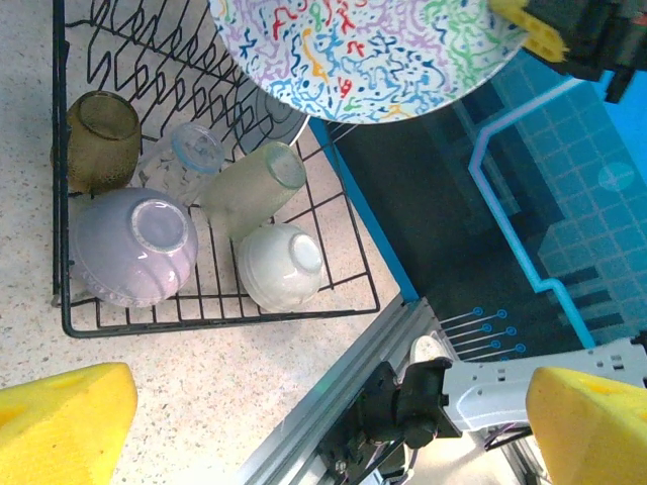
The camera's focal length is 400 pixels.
How far from the camera would you say the brown cup at (101,137) is?
A) 32.2 centimetres
B) 3.2 centimetres
C) 6.9 centimetres
D) 14.9 centimetres
=> A) 32.2 centimetres
For a 15 centimetres opening, is the pale translucent cup at (253,187) narrow enough?
A) Yes
B) No
=> A) Yes
Report the depth value at the white bowl at (284,264).
A) 44.4 centimetres
B) 24.5 centimetres
C) 13.5 centimetres
D) 7.5 centimetres
=> A) 44.4 centimetres
how big is the pale translucent cup at (253,187) lengthwise
A) 3.9 centimetres
B) 12.5 centimetres
C) 8.5 centimetres
D) 5.8 centimetres
=> B) 12.5 centimetres
For the pale translucent cup at (253,187) and the lilac bowl at (131,248), which is farther from the camera?
A) the lilac bowl
B) the pale translucent cup
=> B) the pale translucent cup
Measure how far the brown cup at (101,137) and the pale translucent cup at (253,187) are from each other.
A) 14.4 centimetres
B) 7.6 centimetres
=> A) 14.4 centimetres
